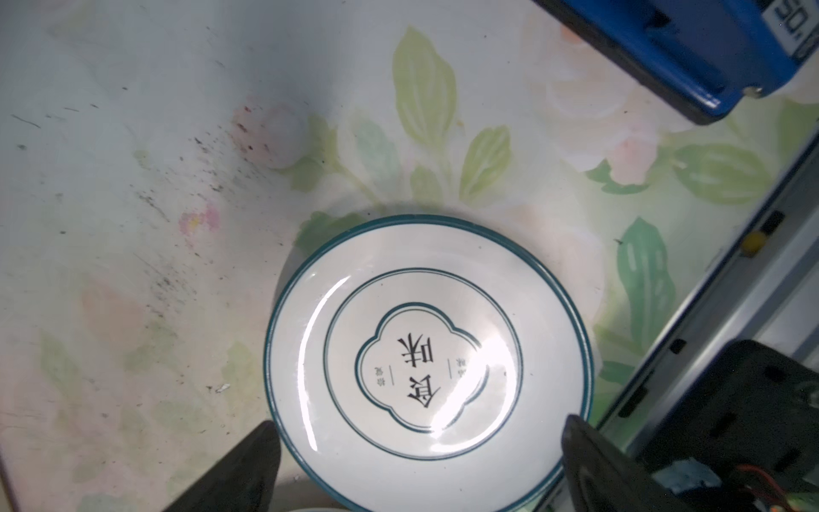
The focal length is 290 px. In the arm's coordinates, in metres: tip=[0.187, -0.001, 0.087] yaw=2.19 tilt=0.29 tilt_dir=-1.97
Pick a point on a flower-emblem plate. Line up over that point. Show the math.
Flower-emblem plate: at (425, 354)
Going straight down, the gripper lands at: (433, 327)
Error right in the picture ≈ -0.004 m
Error up in the picture ≈ -0.017 m
Picture right, in the arm's axes = (cos(yaw), sin(yaw)) = (cos(2.19), sin(2.19)) = (-0.580, 0.814)
Picture up, in the arm's axes = (-sin(yaw), cos(yaw)) = (-0.814, -0.580)
Move = error right × picture right + error up × picture up = -0.004 × (-0.580, 0.814) + (-0.017) × (-0.814, -0.580) = (0.016, 0.007) m
Goal = tip + move = (0.187, -0.001) + (0.016, 0.007) = (0.203, 0.006) m
Distance to move = √(0.016² + 0.007²) = 0.017 m
Lined up to begin with (within 0.02 m)? 0.017 < 0.02, so yes
